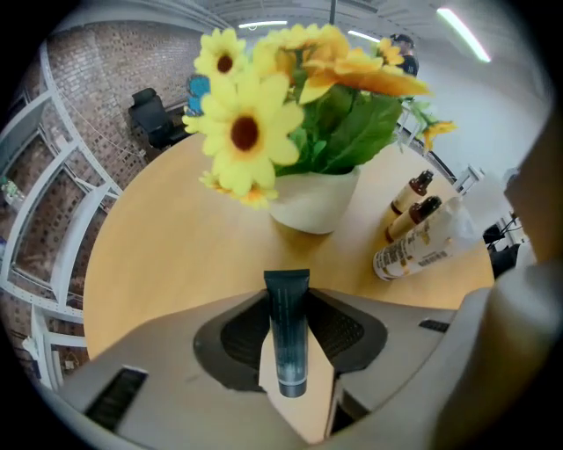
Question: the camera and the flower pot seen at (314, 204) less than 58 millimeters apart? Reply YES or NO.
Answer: NO.

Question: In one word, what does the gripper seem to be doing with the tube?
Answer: Holding

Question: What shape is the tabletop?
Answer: Round

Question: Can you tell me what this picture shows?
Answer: A gripper holds a small dark tube over a wooden table with a pot of yellow flowers and a few bottles on it, in a room with a brick wall.

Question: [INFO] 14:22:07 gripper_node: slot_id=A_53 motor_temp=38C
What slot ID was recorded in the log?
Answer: The recorded slot ID was A_53.

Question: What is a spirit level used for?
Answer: A spirit level is used to check whether a surface is perfectly horizontal or vertical.

